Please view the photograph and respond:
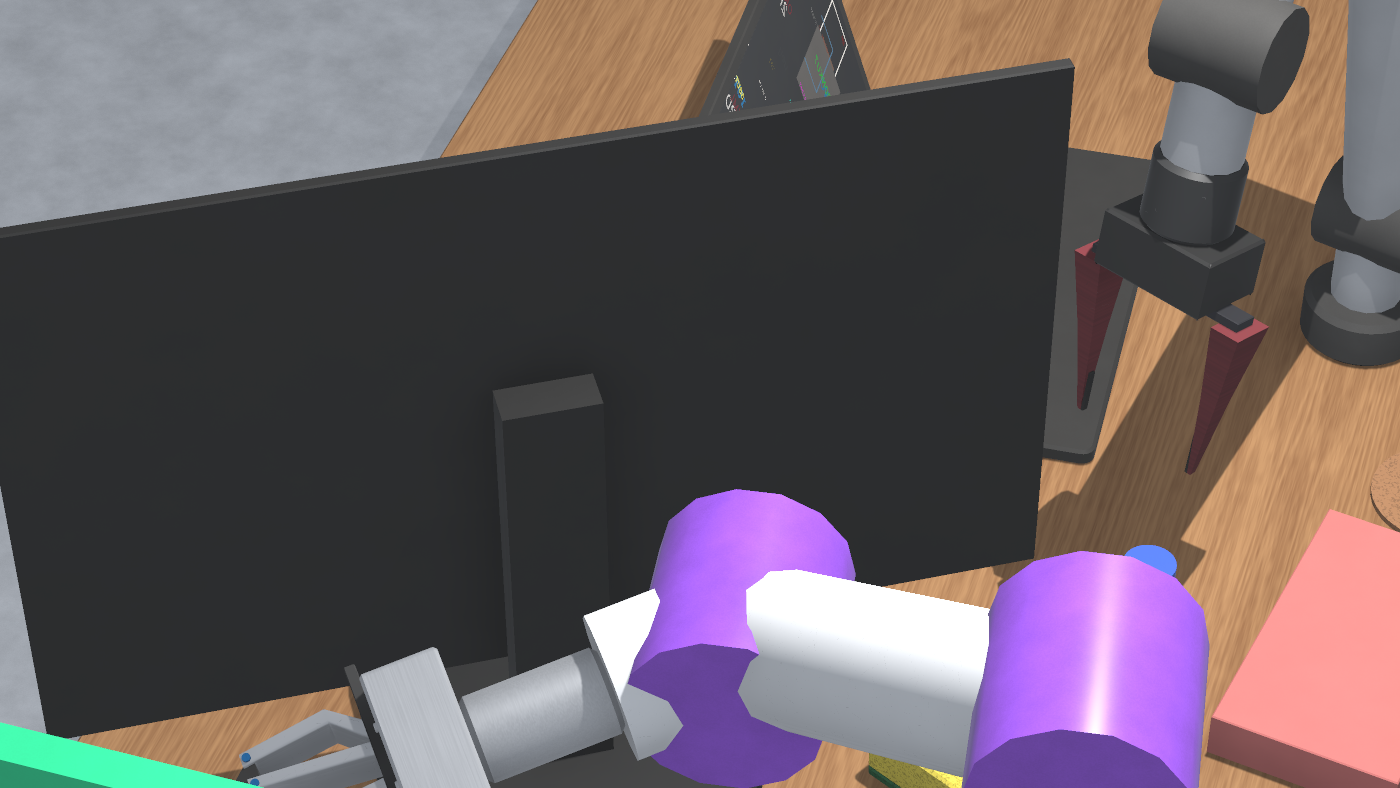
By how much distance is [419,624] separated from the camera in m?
1.962

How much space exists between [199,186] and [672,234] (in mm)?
1844

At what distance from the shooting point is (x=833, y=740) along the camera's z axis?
1.667 meters

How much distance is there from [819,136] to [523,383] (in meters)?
0.210

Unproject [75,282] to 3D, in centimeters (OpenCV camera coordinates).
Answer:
(-31.3, -5.6, 174.4)

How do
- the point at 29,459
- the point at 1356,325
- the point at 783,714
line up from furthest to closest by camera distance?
the point at 1356,325
the point at 29,459
the point at 783,714

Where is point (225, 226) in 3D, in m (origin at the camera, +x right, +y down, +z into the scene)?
(-0.238, -0.084, 1.745)

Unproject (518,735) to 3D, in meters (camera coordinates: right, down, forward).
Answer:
(-0.089, 0.168, 1.715)

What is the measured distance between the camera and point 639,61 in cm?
255.5

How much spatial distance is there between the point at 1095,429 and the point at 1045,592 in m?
0.695

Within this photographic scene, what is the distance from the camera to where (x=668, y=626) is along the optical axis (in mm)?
1699

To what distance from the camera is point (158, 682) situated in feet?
6.364

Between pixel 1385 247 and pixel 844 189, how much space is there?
0.539 metres

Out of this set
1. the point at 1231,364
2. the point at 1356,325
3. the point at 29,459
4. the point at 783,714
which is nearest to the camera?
the point at 783,714

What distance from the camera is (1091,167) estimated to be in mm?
2439

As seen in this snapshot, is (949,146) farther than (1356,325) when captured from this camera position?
No

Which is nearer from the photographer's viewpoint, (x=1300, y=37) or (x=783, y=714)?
(x=783, y=714)

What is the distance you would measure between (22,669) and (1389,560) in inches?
55.37

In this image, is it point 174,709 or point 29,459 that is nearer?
point 29,459

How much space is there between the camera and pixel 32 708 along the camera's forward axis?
304.1 centimetres

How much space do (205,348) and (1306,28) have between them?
0.612 m

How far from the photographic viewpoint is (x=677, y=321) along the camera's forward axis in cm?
186.3

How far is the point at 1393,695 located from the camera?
203.2 cm
